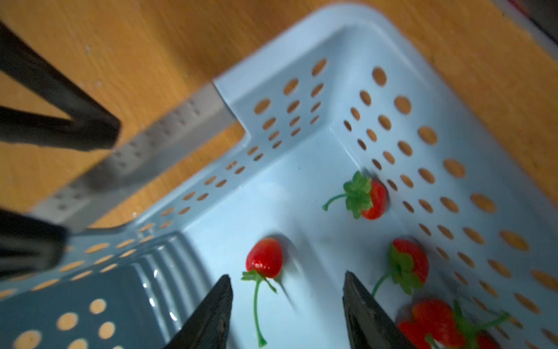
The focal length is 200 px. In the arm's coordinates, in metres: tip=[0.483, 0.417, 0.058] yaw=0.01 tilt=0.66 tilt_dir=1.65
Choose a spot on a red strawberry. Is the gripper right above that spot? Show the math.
Red strawberry: pixel (264, 259)
Where the gripper would land: (283, 265)
Offset right in the image ≈ -0.012 m
Offset up in the image ≈ 0.004 m
Image right, in the arm's axes = (cos(yaw), sin(yaw)) = (cos(0.01), sin(0.01)) = (1.000, 0.010)
Image up, in the arm's axes = (-sin(yaw), cos(yaw)) = (-0.010, 1.000)
Move = offset right × image right + offset up × image up = -0.012 × (1.000, 0.010) + 0.004 × (-0.010, 1.000) = (-0.012, 0.004) m
Goal = tip + move = (0.483, 0.417) + (-0.012, 0.004) = (0.471, 0.421) m
Distance to move = √((-0.012)² + 0.004²) = 0.013 m
Lined up (within 0.02 m)? 0.013 < 0.02, so yes
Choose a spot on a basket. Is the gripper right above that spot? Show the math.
Basket: pixel (338, 99)
Where the gripper would land: (283, 265)
Offset right in the image ≈ 0.033 m
Offset up in the image ≈ 0.095 m
Image right, in the arm's axes = (cos(yaw), sin(yaw)) = (cos(0.01), sin(0.01)) = (1.000, 0.010)
Image up, in the arm's axes = (-sin(yaw), cos(yaw)) = (-0.010, 1.000)
Move = offset right × image right + offset up × image up = 0.033 × (1.000, 0.010) + 0.095 × (-0.010, 1.000) = (0.032, 0.095) m
Goal = tip + move = (0.483, 0.417) + (0.032, 0.095) = (0.515, 0.512) m
Distance to move = √(0.032² + 0.095²) = 0.100 m
Lined up (within 0.02 m)? 0.100 ≥ 0.02, so no
